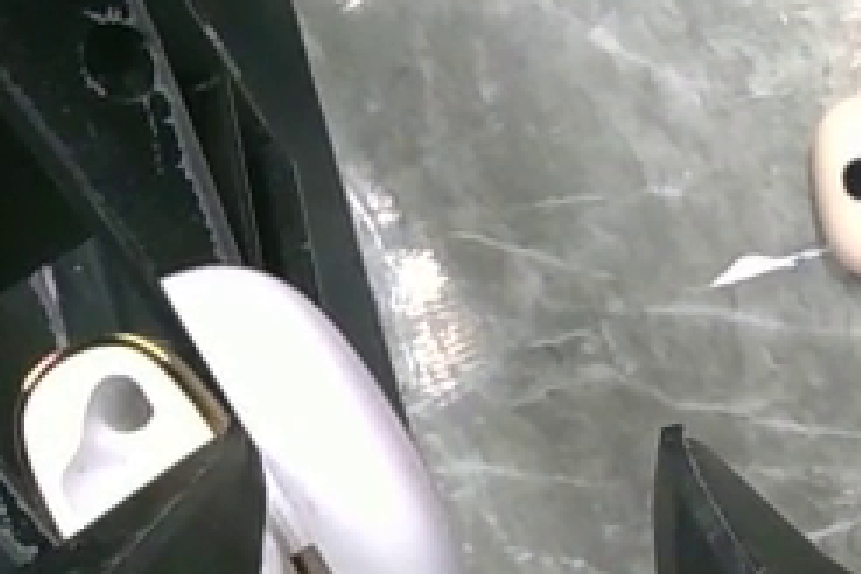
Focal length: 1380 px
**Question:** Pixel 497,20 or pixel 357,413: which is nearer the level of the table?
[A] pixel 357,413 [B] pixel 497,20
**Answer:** [B] pixel 497,20

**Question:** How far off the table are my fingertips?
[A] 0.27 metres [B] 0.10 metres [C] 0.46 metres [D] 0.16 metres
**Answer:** [A] 0.27 metres

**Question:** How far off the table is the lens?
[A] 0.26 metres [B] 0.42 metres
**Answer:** [B] 0.42 metres

